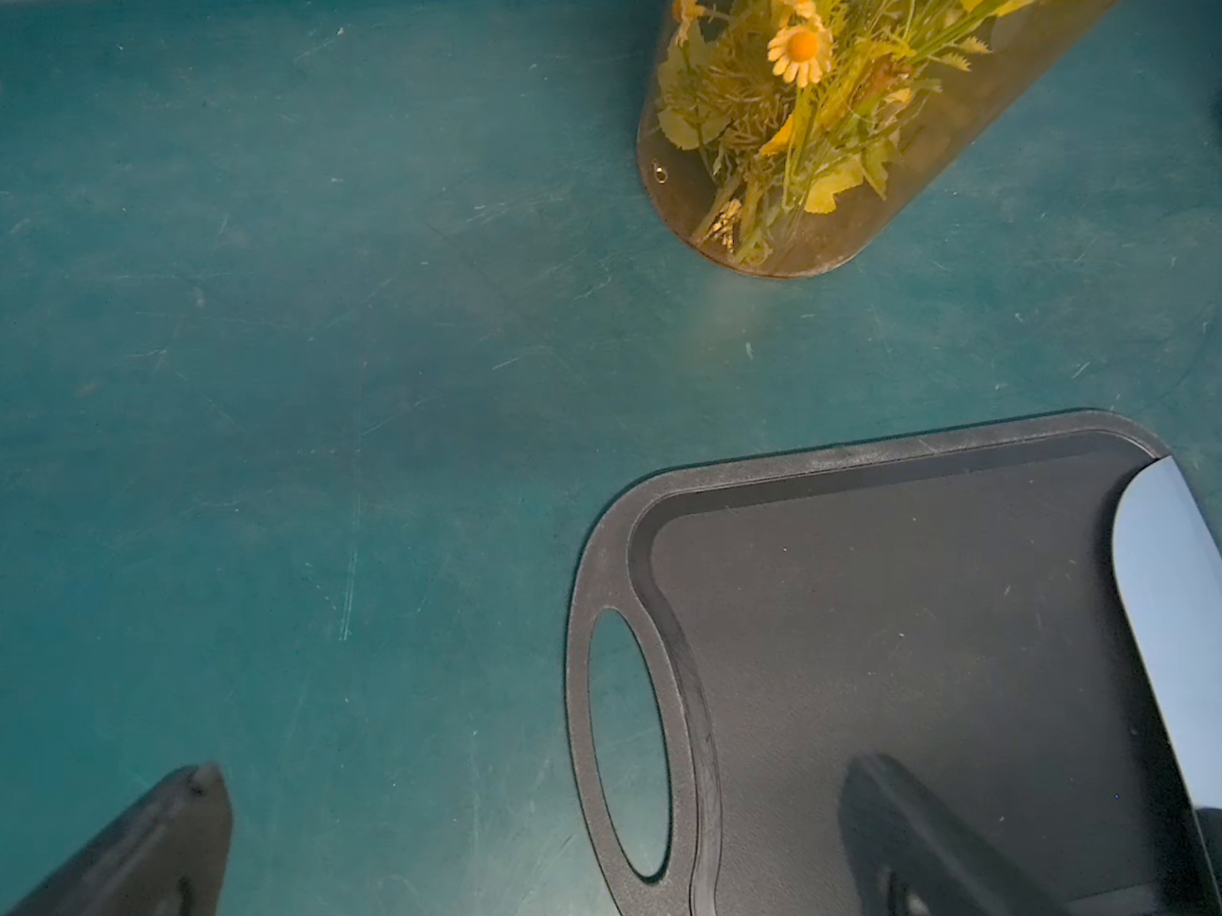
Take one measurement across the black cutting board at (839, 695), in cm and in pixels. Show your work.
Physical size: about 25.4 cm
Opposite edges: (570, 721), (1140, 668)
Size in the image = sqrt((1140 - 570)^2 + (721 - 668)^2) = 572 px
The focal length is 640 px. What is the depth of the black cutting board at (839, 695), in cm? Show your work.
Distance from the camera = focal length * physical size / size in the image = 640 * 25.4 / 572 = 28.4 cm
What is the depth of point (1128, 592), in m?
0.284
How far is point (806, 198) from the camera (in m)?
0.274
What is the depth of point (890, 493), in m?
0.297
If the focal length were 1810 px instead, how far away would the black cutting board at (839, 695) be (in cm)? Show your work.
Distance from the camera = focal length * physical size / size in the image = 1810 * 25.4 / 572 = 80.4 cm
